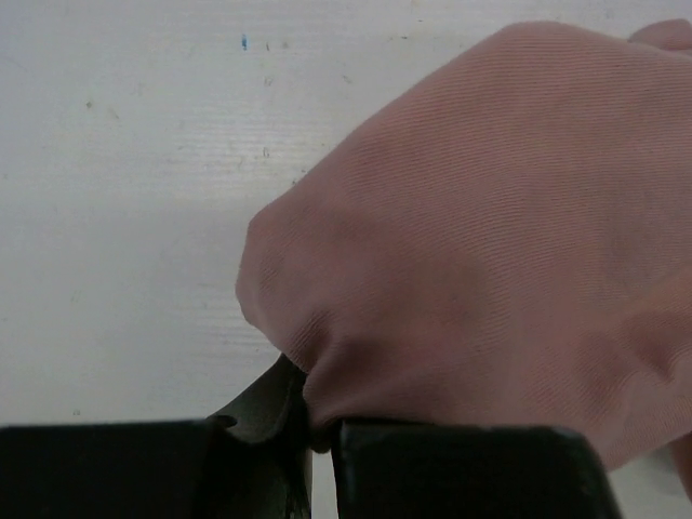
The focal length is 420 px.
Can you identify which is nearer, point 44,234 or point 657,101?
point 657,101

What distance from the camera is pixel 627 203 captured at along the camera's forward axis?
0.105 metres

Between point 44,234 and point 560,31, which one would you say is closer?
point 560,31

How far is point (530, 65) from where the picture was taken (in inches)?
3.73

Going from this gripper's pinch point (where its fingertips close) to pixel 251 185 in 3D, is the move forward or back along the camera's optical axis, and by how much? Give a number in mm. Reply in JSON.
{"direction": "forward", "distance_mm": 42}

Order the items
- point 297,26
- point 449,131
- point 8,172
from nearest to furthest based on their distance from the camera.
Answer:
point 449,131 → point 297,26 → point 8,172

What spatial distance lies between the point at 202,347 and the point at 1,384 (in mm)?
113

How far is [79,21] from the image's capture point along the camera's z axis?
0.187 metres

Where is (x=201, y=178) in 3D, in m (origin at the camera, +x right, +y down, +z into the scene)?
(-0.069, -0.038, 0.192)

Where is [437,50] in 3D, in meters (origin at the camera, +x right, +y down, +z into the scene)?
(0.035, -0.089, 0.174)

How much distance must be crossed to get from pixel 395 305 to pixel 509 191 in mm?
37

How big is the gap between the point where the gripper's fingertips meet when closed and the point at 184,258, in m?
0.091

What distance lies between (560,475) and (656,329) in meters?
0.116

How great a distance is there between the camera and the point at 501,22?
171mm

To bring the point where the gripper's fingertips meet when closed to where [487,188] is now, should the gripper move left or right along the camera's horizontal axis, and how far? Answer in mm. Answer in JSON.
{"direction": "right", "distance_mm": 38}

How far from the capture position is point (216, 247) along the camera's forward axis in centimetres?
19.5

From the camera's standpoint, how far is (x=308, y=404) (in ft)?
0.271

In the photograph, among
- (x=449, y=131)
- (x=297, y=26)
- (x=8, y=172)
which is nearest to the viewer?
(x=449, y=131)

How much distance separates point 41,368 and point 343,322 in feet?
0.662

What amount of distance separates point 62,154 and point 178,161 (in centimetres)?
5.8

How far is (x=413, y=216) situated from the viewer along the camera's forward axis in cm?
9.4

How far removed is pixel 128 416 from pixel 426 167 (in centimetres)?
20.3

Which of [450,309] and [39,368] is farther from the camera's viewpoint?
[39,368]

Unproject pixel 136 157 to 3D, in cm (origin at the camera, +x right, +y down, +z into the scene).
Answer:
(-10.0, -4.9, 19.3)

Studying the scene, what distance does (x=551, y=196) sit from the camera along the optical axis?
99 millimetres

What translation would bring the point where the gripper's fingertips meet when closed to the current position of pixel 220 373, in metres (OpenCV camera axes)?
(-0.056, 0.029, 0.056)

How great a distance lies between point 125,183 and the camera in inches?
7.69
